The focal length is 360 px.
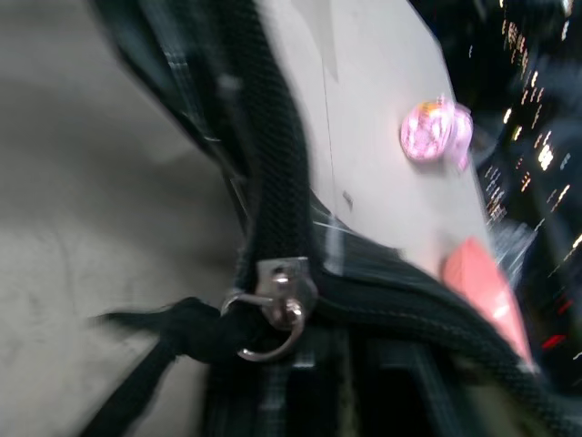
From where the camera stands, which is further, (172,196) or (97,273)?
(172,196)

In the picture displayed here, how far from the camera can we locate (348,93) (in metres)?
0.331

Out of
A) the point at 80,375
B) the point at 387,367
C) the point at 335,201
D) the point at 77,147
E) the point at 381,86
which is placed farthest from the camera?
the point at 381,86

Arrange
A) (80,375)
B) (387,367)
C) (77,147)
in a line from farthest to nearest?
(77,147) > (80,375) > (387,367)

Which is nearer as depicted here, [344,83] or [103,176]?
[103,176]

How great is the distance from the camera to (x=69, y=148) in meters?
0.132

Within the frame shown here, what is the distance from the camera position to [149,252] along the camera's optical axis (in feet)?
0.466

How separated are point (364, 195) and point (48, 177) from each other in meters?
0.221

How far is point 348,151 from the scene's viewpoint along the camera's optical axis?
11.59 inches

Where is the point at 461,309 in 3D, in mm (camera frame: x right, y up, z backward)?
(34, -18, -69)

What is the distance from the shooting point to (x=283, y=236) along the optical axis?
2.68 inches

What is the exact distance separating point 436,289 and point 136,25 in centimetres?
8.4

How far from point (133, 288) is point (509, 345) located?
0.390ft

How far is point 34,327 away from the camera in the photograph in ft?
0.354

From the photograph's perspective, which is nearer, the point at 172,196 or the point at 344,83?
the point at 172,196

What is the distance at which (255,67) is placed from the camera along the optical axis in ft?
0.221

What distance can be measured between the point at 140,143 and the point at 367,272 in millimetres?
122

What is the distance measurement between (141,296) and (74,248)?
0.029m

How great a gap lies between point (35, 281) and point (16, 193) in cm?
3.0

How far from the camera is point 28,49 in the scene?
0.132 m

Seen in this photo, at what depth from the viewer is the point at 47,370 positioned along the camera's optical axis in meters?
0.107

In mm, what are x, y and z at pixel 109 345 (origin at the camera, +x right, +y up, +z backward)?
(-60, -43, -121)

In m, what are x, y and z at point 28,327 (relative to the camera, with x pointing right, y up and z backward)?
(-0.077, -0.033, -0.107)
